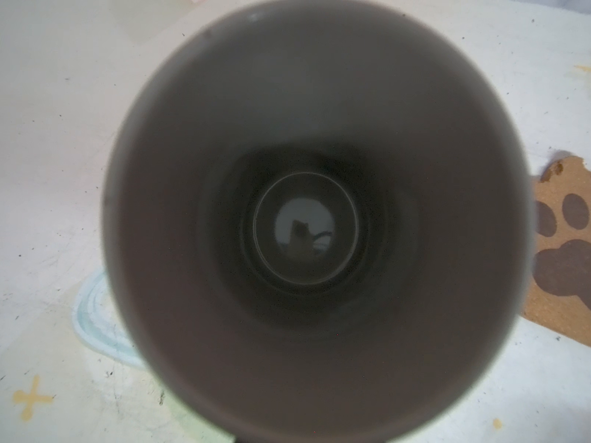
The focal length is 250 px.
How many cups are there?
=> There is one cup.
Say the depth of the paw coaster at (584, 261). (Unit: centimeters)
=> approximately 16.4 centimeters
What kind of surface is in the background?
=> It is a whitish surface with some yellow marks and dark specks.
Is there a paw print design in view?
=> Yes, there is a dark paw print on a brown piece at the right.
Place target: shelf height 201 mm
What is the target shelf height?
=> The target shelf height is 201 mm.
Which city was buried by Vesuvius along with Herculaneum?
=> Pompeii was buried along with Herculaneum in AD 79.
